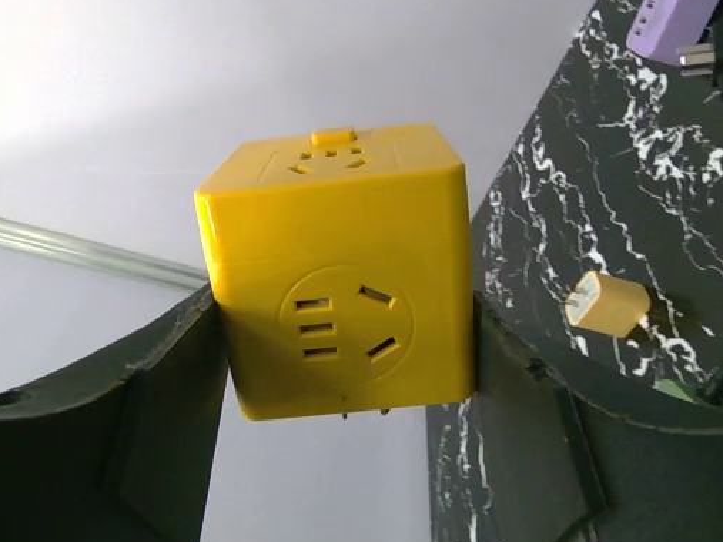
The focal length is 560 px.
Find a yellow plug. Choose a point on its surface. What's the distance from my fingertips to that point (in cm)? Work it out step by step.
Where the fingertips would meet: pixel (354, 297), depth ≈ 14.9 cm
Yellow plug: pixel (605, 304), depth ≈ 40.0 cm
Forward = object depth − fingertip depth = 40.0 − 14.9 = 25.1 cm
Right of the fingertips ≈ 17.8 cm
Down from the fingertips ≈ 3.8 cm
Distance = √(forward² + right² + down²) = √(25.1² + 17.8² + 3.8²) = 31.0 cm
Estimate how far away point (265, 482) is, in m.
0.711
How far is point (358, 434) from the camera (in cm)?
80.0
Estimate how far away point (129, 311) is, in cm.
82.8
